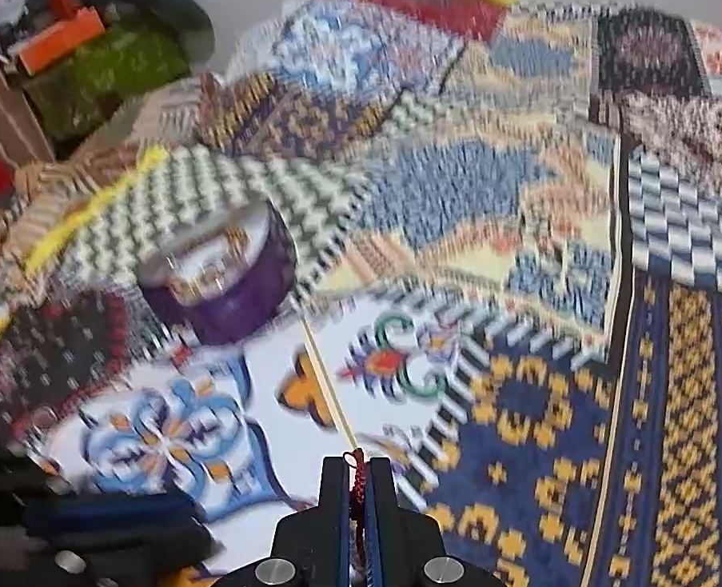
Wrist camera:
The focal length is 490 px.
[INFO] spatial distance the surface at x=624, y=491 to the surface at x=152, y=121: 113.0 centimeters
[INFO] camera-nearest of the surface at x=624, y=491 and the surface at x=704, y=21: the surface at x=624, y=491
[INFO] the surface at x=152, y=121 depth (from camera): 100.9 centimeters
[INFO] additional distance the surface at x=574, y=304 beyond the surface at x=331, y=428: 3.7 centimeters
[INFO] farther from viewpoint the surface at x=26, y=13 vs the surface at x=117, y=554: the surface at x=26, y=13
